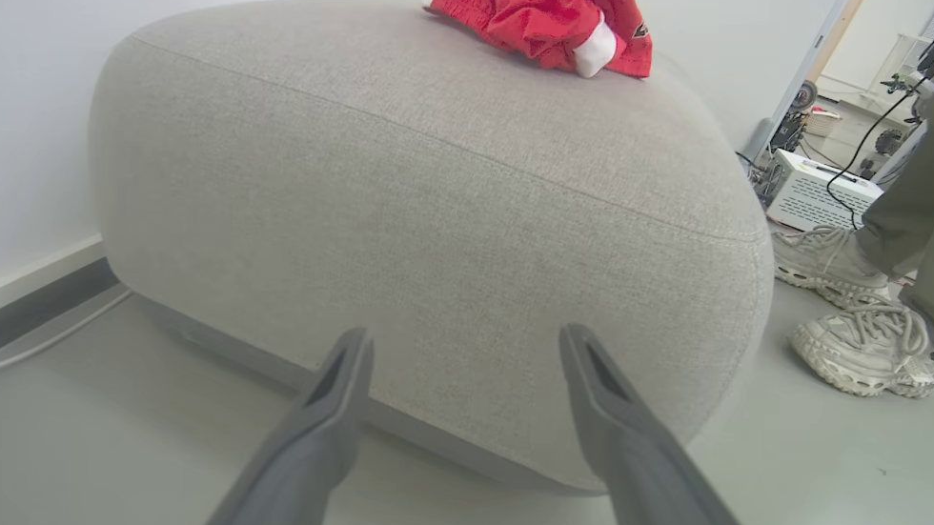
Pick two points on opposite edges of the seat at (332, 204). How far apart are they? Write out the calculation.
True size ≈ 52.9 cm
Endpoints: (89, 133), (762, 330)
Apparent size = sqrt((762 - 89)^2 + (330 - 133)^2) = 701 px
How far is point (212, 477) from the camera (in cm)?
42.8
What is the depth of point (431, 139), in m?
0.299
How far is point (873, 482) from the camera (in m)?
0.613
